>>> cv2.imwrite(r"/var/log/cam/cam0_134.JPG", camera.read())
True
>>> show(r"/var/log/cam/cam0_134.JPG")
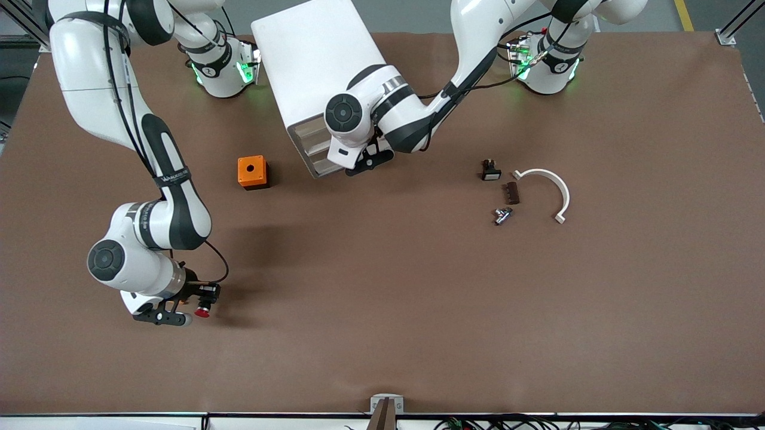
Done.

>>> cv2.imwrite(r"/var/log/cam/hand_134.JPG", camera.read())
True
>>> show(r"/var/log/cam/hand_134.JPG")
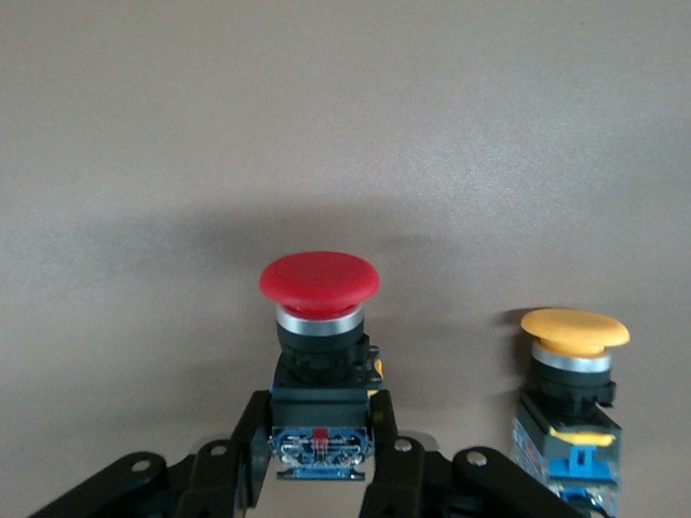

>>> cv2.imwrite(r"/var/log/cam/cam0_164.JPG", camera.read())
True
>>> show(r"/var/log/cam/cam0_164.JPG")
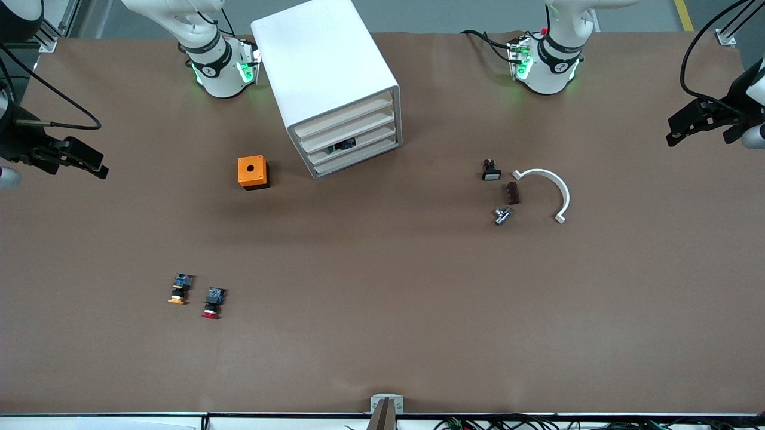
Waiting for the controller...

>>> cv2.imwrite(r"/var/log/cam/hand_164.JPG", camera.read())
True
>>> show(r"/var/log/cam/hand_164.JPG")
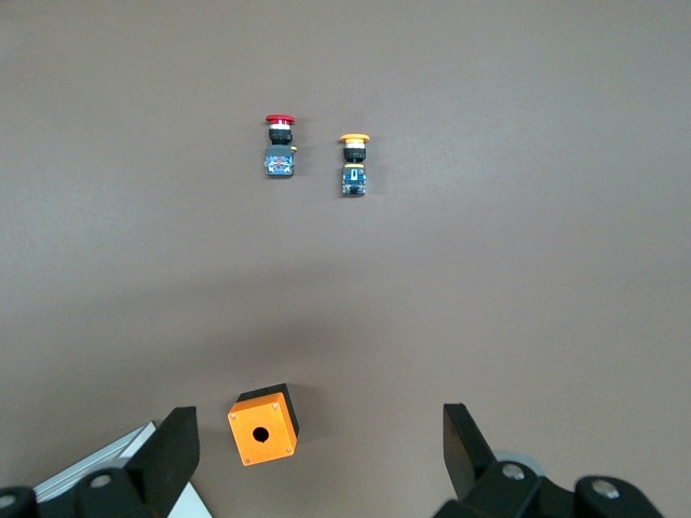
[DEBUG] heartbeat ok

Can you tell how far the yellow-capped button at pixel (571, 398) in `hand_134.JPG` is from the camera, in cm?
16.3 centimeters from the camera.
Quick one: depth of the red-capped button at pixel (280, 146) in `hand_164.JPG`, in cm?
The camera is 54.4 centimeters from the red-capped button at pixel (280, 146) in `hand_164.JPG`.
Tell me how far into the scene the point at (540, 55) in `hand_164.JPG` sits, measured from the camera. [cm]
Close to 54.6 centimeters.
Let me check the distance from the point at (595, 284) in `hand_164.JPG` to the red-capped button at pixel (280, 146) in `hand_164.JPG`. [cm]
Estimated: 47.3 centimeters.
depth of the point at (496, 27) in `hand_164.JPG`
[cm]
Estimated at 54.3 centimeters.
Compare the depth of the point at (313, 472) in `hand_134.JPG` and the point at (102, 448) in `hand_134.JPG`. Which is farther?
The point at (102, 448) in `hand_134.JPG`, it's more distant.
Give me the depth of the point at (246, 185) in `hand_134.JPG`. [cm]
Approximately 18.8 centimeters.
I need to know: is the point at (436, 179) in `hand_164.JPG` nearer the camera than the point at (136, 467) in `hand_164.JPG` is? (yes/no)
No.
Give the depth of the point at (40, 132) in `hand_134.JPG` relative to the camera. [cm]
Somewhere near 19.0 centimeters.
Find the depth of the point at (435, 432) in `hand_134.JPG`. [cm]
It's 19.7 centimeters away.
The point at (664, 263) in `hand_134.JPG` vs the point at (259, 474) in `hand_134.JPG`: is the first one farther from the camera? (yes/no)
Yes.
